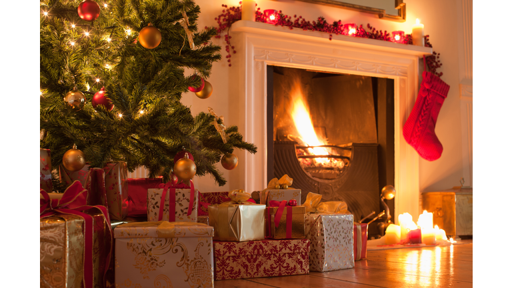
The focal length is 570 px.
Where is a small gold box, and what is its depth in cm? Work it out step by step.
Position in the image: (451, 210)
Endpoints: (425, 192), (472, 228)
Size in pixels = √((472 - 425)² + (228 - 192)²) = 59 px
Physical size ≈ 31.2 cm
Depth = focal length × physical size / size in pixels = 570 × 31.2 / 59 = 301.4 cm
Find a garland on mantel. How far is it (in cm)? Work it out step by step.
Position in the image: (313, 25)
Endpoints: (215, 17), (439, 53)
Size in pixels = √((439 - 215)² + (53 - 17)²) = 227 px
Physical size ≈ 115.5 cm
Depth = focal length × physical size / size in pixels = 570 × 115.5 / 227 = 290.0 cm
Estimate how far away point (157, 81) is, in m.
1.750
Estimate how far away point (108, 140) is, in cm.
171.9
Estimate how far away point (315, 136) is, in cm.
319.6
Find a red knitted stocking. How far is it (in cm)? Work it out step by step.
Position in the image: (426, 117)
Endpoints: (422, 157), (423, 58)
Size in pixels = √((423 - 422)² + (157 - 58)²) = 99 px
Physical size ≈ 53.8 cm
Depth = focal length × physical size / size in pixels = 570 × 53.8 / 99 = 309.8 cm
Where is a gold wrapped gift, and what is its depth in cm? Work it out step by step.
Position in the image: (237, 219)
Endpoints: (209, 217), (264, 221)
Size in pixels = √((264 - 209)² + (221 - 217)²) = 55 px
Physical size ≈ 17.0 cm
Depth = focal length × physical size / size in pixels = 570 × 17.0 / 55 = 176.2 cm
